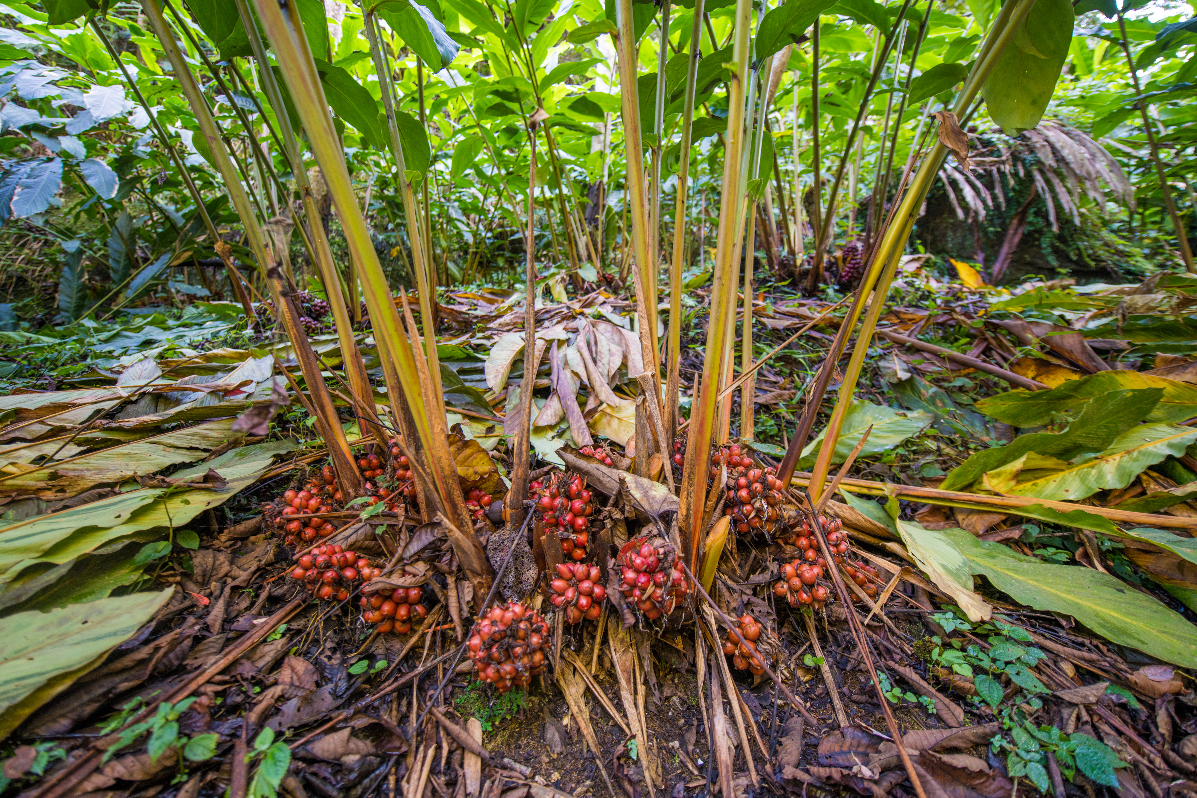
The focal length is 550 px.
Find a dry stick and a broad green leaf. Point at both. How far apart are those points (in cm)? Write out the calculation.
Dry stick: pixel (735, 703), depth: about 64.9 cm
Broad green leaf: pixel (1070, 440), depth: about 85.7 cm
Gap in the image plane: about 64.1 cm
Depth gap = 85.7 - 64.9 = 20.8 cm
Total distance = sqrt(gap in the image plane^2 + depth gap^2) = sqrt(64.1^2 + 20.8^2) = 67.4 cm
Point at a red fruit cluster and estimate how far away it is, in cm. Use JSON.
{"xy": [751, 493], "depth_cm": 71.7}
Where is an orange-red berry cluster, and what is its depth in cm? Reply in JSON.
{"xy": [509, 646], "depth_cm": 59.3}
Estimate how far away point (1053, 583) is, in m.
0.736
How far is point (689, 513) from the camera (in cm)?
65.8
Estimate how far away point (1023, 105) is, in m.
0.701
